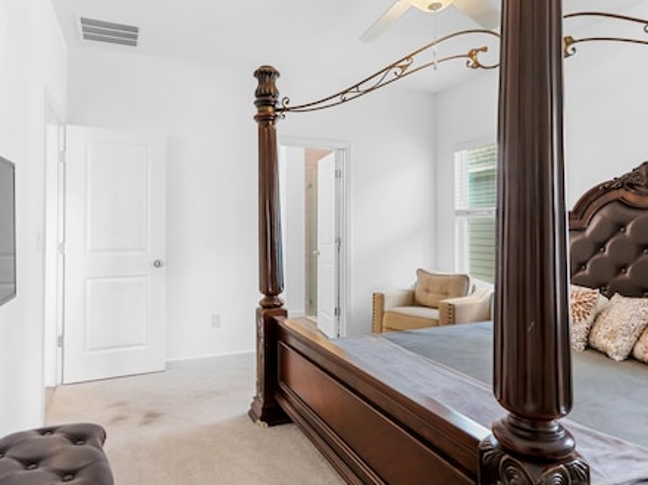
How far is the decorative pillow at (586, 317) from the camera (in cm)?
250.2
